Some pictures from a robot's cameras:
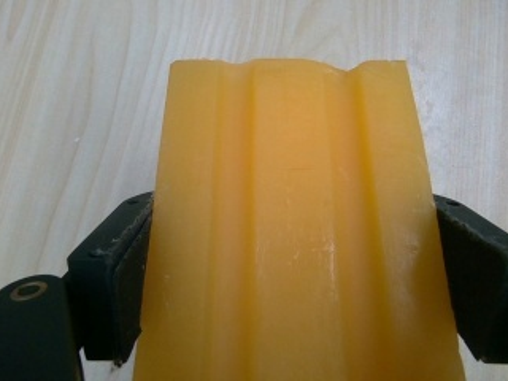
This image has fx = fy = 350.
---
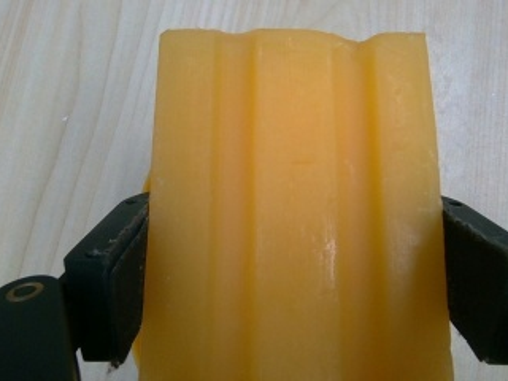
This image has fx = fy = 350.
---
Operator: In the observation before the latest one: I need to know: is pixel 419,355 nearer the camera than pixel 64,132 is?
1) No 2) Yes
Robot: 2
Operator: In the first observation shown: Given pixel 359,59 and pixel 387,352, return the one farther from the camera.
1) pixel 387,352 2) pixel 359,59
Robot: 2
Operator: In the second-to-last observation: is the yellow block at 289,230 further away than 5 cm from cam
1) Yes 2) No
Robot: 1
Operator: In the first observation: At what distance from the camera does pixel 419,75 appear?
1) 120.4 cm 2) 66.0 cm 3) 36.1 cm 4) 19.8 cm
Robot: 4
